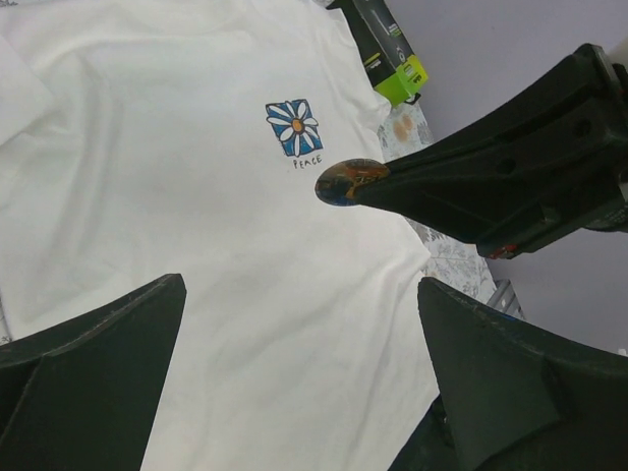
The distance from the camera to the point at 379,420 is 461 millimetres.
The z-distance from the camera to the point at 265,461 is 351 millimetres.
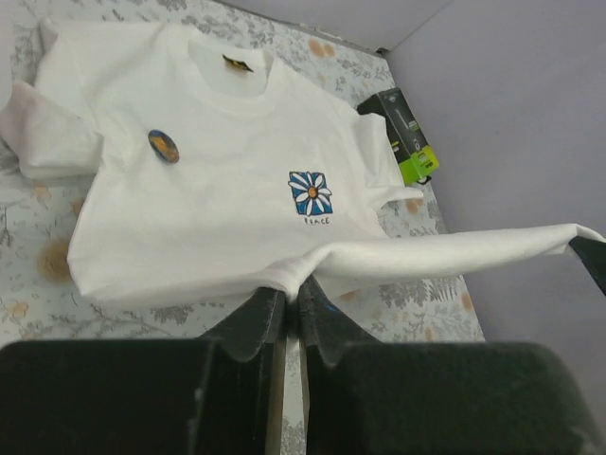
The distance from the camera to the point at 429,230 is 766 millimetres.
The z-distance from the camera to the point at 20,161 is 322 millimetres.
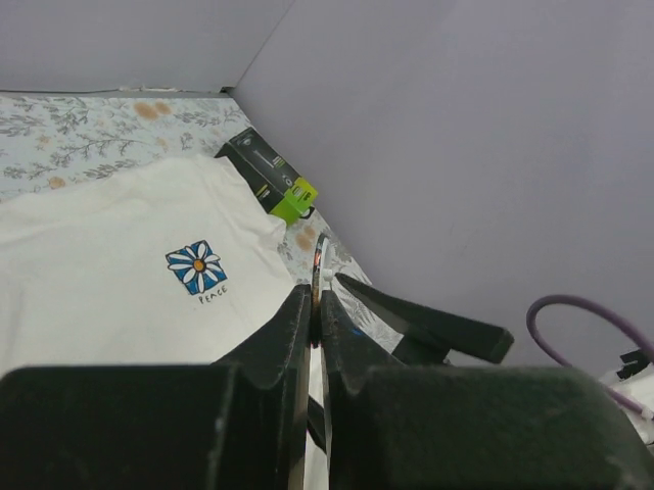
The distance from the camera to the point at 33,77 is 544 millimetres.
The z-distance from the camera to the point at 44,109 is 540 millimetres.
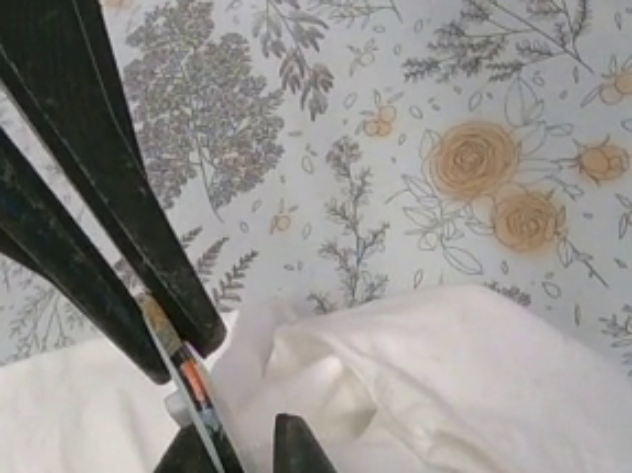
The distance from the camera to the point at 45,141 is 123 millimetres.
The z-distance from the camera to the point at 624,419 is 255 millimetres.
